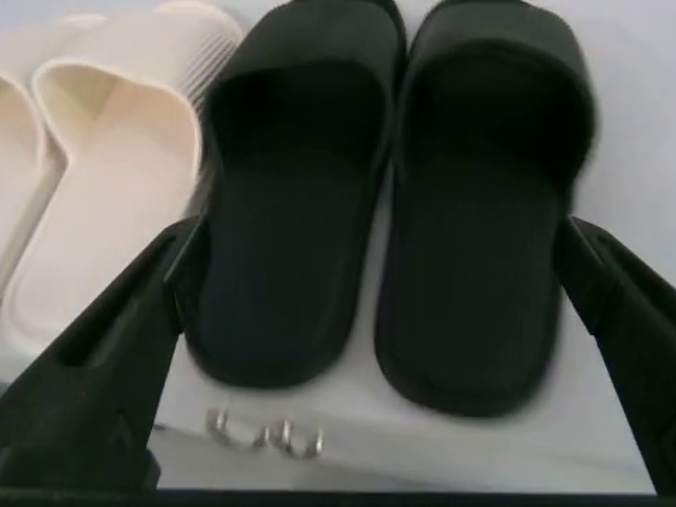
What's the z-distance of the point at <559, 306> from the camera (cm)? Estimated at 21.5 centimetres.
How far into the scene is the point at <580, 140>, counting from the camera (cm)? 22.6 centimetres from the camera.
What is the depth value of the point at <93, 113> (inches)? 12.3 inches, roughly.
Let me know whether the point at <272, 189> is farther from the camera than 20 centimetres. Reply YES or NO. YES
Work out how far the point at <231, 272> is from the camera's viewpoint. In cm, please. 24.9 centimetres from the camera.
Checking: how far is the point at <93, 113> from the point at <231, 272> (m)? That's roughly 0.161 metres.
